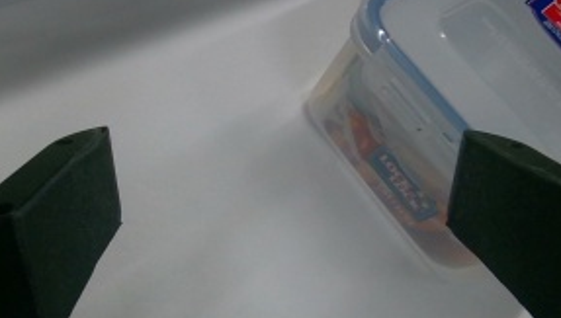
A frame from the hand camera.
<question>I want to know how far the surface at x=550, y=299 is from the surface at x=425, y=49. Round it.</question>
<answer>0.10 m</answer>
<question>how far between the container @ x=528, y=36 and the surface at x=405, y=180
Round it.</question>
<answer>0.07 m</answer>
<question>how far away is the container @ x=528, y=36 from the camera in this shot
Round it.</question>
<answer>0.17 m</answer>
<question>What's the depth to the surface at x=425, y=49? Round it.</question>
<answer>0.15 m</answer>
<question>If I'm looking through this camera, how far away is the surface at x=423, y=272? Round it.</question>
<answer>0.20 m</answer>
<question>Could you work out the distance between the surface at x=423, y=272 and the surface at x=407, y=137? Round it.</question>
<answer>0.07 m</answer>
<question>Tell me how far into the scene the surface at x=407, y=137 sits, measured from the camera. Round it.</question>
<answer>0.16 m</answer>
<question>Which is nearer to us in this shot, the surface at x=405, y=180 or the surface at x=550, y=299?</question>
<answer>the surface at x=550, y=299</answer>
